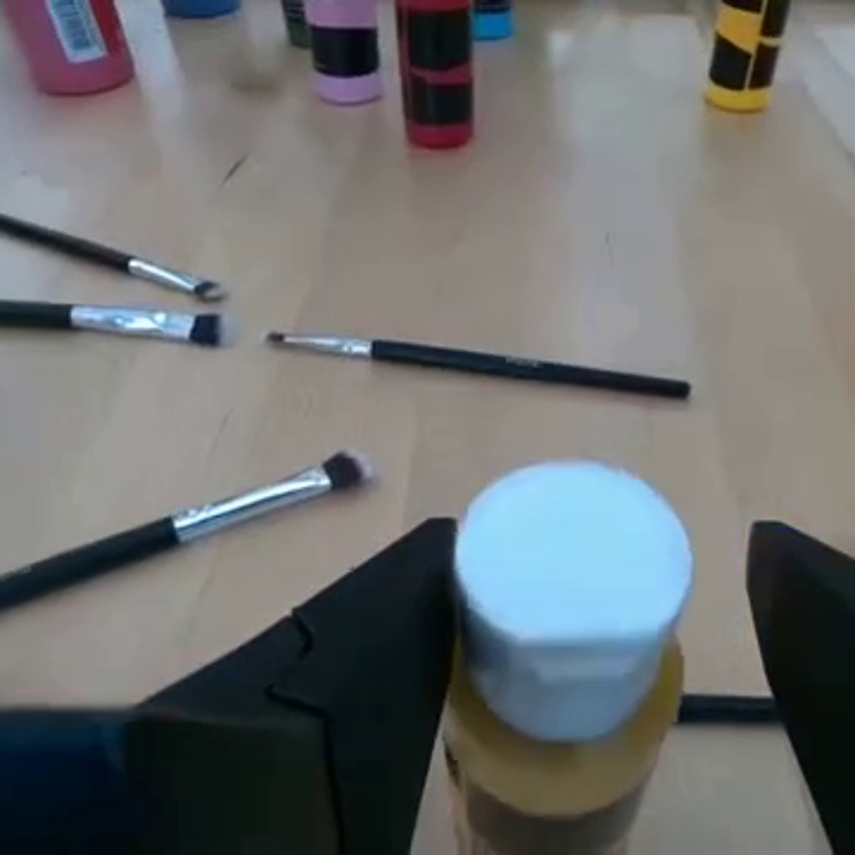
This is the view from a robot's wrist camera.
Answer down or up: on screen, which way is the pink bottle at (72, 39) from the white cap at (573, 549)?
up

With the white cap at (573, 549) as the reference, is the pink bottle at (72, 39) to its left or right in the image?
left

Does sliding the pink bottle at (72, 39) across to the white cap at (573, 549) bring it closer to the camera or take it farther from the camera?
closer

